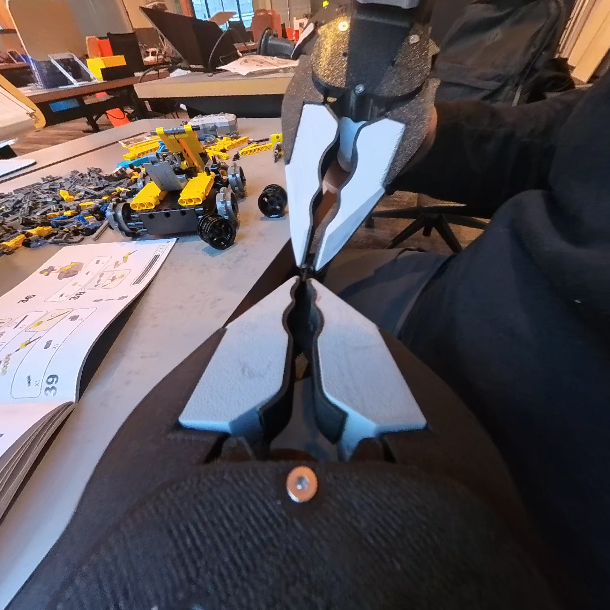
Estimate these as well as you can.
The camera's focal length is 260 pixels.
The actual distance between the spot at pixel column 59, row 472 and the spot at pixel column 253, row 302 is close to 5.7 inches.
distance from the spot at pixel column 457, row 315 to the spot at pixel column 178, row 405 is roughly 7.0 inches
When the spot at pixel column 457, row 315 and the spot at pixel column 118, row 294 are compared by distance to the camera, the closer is the spot at pixel column 457, row 315.
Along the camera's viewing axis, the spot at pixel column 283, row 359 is 3.3 inches out.
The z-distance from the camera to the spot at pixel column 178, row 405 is 2.7 inches.
